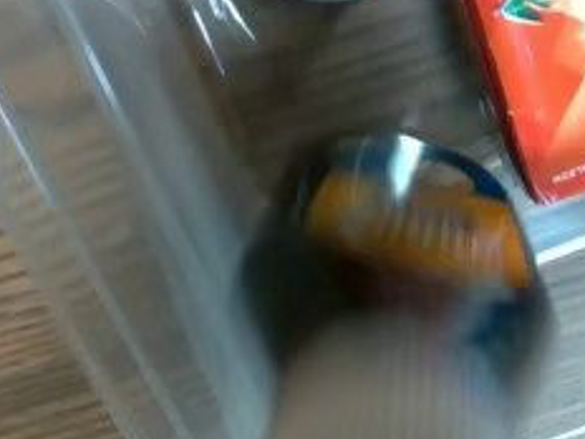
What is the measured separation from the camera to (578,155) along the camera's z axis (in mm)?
155

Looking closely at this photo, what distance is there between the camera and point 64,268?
0.683 feet

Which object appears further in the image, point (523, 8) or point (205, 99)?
point (205, 99)

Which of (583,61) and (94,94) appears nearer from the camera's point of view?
(583,61)

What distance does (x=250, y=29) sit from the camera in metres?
0.188

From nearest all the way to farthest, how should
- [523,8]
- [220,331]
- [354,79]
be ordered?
[523,8]
[354,79]
[220,331]

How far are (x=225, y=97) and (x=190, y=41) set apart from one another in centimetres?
1.4

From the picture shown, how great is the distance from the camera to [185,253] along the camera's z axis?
0.205 metres

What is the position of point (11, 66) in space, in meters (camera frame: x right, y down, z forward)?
(-0.063, -0.034, 0.194)

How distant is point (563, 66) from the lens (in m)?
0.151

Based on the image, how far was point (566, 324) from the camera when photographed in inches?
8.09

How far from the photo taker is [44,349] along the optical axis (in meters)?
0.215

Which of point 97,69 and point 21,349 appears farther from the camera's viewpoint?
point 21,349

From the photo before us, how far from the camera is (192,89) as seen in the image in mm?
193

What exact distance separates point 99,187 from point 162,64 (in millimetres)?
34

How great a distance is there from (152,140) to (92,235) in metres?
0.029

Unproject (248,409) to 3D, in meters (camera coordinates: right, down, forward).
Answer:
(-0.011, 0.051, 0.217)

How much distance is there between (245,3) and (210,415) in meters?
0.105

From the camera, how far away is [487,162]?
0.193 m

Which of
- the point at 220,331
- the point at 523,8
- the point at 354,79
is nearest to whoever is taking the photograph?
the point at 523,8

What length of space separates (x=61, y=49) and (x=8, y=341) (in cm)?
7.6

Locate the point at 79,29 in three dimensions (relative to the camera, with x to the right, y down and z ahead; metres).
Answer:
(-0.047, -0.042, 0.191)

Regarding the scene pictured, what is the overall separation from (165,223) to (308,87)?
0.158 ft
